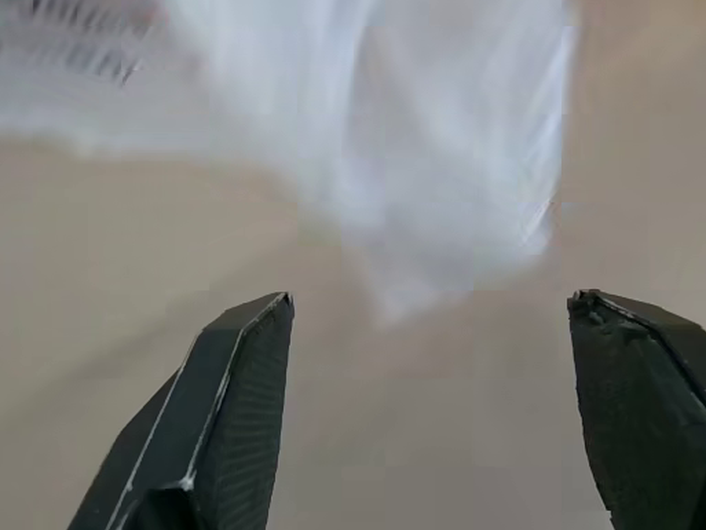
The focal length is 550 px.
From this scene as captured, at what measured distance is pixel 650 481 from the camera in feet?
0.217

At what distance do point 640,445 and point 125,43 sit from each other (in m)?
0.185

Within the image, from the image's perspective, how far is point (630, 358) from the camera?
74 mm

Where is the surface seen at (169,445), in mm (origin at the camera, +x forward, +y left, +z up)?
(62, 21, -20)

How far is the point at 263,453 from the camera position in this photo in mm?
78

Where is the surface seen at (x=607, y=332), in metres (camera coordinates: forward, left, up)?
(0.082, -0.039, -0.010)

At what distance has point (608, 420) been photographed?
0.260 feet

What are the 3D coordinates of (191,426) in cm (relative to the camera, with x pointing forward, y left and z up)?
(6.3, 1.9, -1.9)

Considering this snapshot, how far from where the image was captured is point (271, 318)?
0.287 feet

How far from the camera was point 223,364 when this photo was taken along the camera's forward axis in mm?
70

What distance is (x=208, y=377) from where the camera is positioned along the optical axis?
0.225ft

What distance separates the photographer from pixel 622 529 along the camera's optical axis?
0.233ft

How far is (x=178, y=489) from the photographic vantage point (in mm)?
58
